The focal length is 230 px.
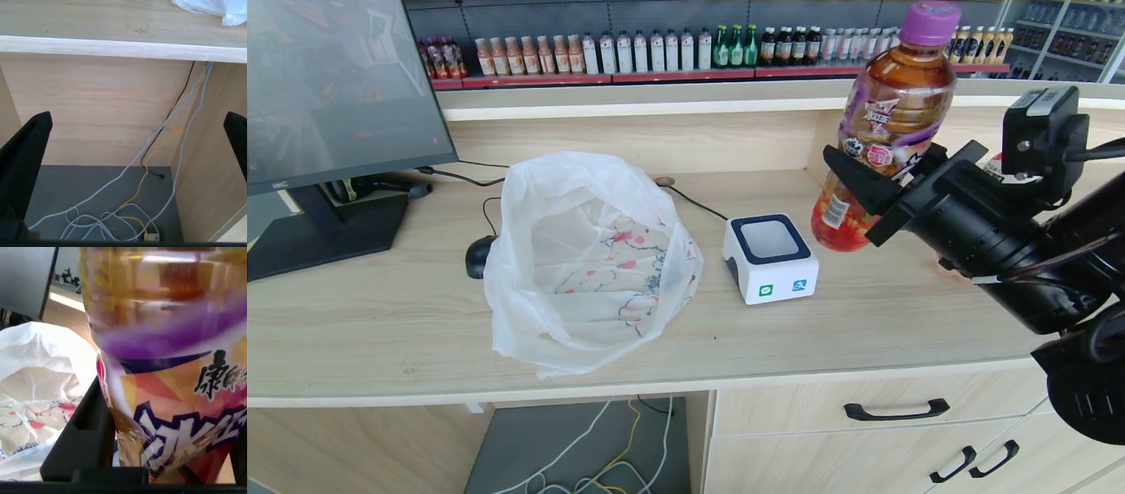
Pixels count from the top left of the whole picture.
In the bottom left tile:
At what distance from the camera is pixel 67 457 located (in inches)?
2.76

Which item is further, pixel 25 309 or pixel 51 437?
pixel 25 309

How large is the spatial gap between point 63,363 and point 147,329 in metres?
0.458

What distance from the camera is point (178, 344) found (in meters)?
0.056

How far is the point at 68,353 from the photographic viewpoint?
457mm

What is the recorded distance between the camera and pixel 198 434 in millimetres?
72

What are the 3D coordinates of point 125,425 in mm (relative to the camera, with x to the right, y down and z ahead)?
(1, 20, 81)

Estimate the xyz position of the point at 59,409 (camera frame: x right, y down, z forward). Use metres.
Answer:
(-0.117, 0.072, 0.432)

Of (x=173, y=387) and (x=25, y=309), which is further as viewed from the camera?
(x=25, y=309)

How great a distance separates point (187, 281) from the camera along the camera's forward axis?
0.158ft

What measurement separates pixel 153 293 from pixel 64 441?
0.179ft

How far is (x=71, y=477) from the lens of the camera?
2.56 inches

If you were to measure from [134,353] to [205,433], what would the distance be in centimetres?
3.7

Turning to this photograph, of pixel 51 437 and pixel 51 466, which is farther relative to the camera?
pixel 51 437

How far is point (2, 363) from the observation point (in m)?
0.452

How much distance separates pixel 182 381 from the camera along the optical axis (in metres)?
0.062

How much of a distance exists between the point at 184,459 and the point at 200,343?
4.5 centimetres
